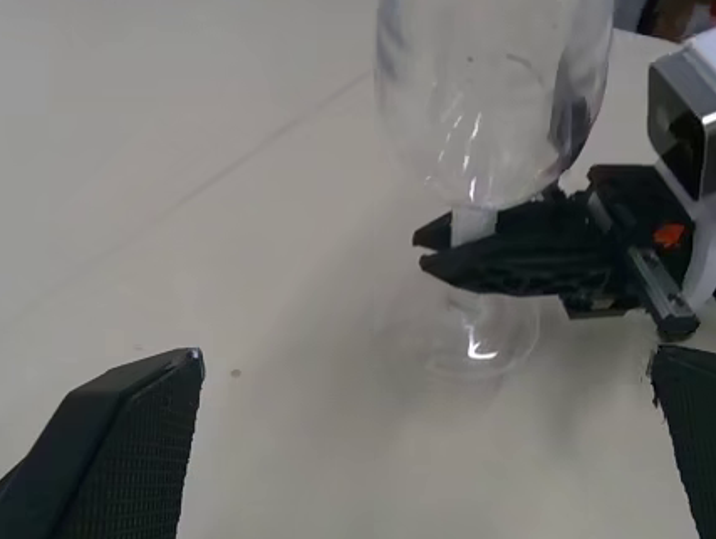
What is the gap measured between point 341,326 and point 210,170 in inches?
6.49

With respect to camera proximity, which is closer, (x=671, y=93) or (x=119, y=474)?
(x=119, y=474)

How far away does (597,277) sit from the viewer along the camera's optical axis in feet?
0.876

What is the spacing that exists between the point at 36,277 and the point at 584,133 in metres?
0.286

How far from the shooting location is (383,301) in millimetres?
359

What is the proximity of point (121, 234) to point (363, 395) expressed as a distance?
0.177 m

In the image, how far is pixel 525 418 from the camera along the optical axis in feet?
1.005

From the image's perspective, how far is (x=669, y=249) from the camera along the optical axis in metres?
0.255

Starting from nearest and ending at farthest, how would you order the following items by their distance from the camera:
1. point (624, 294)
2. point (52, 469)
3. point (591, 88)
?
1. point (52, 469)
2. point (591, 88)
3. point (624, 294)

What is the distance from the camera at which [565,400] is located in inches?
12.46

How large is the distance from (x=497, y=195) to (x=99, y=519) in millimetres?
173

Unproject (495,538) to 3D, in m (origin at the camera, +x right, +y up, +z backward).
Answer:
(0.056, -0.109, -0.260)

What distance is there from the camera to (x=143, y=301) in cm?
34.7

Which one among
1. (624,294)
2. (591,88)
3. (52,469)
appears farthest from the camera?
(624,294)

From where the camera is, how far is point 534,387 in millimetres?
321

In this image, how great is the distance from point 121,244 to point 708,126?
11.81 inches

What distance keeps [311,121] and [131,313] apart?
22.6cm

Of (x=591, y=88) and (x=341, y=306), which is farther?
(x=341, y=306)

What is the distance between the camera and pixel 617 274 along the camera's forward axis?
265 millimetres

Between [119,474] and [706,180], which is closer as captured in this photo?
[119,474]

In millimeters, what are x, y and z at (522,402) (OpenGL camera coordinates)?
(79, -64, -314)

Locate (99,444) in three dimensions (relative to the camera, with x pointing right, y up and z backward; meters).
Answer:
(-0.027, -0.018, -0.069)

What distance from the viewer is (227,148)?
468 mm
